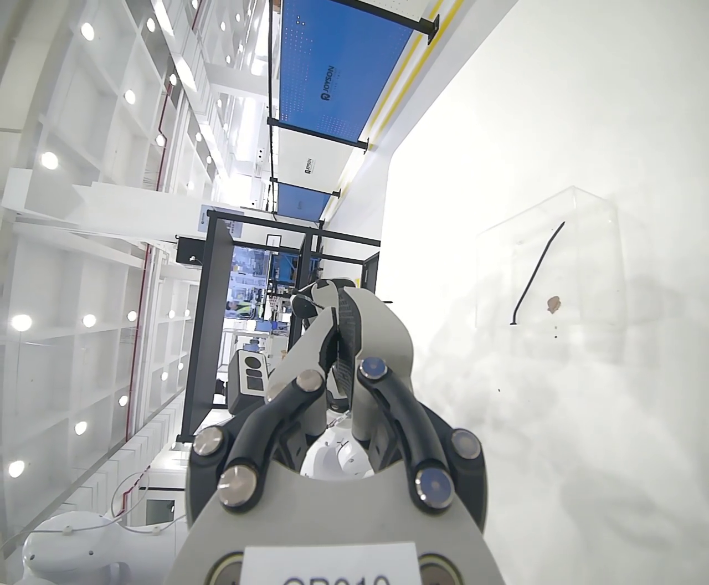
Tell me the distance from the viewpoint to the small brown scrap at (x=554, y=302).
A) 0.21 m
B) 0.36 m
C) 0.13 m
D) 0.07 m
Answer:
A)
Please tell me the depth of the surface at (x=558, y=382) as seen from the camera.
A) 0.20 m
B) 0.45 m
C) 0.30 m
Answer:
A)
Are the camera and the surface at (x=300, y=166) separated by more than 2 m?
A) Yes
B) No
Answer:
A)
